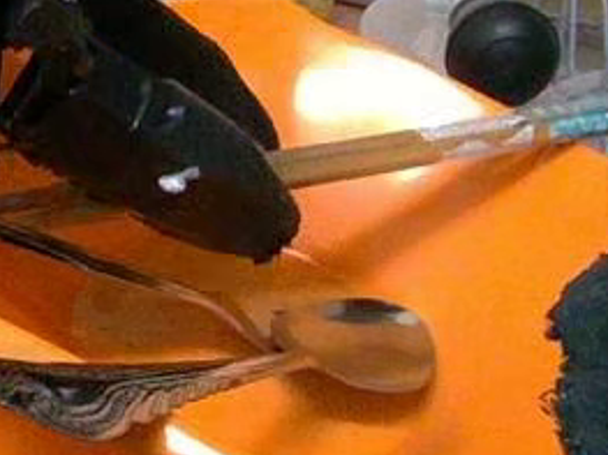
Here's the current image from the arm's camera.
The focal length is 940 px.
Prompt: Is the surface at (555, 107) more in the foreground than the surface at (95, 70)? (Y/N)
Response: N

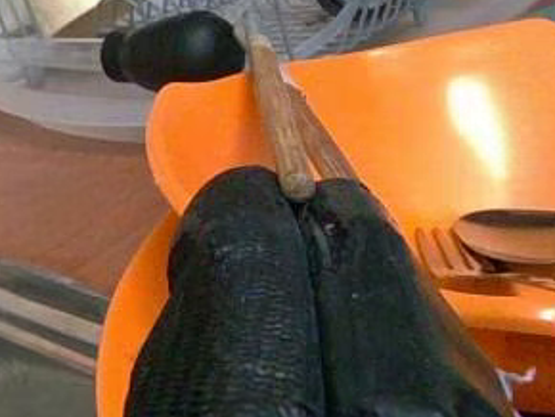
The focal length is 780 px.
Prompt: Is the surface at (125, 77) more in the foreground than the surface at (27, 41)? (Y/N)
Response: Y

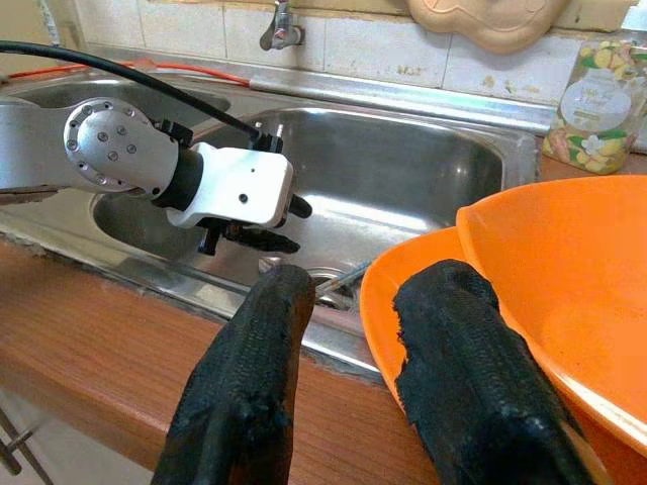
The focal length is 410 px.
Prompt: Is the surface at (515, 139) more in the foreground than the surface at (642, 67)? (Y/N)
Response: N

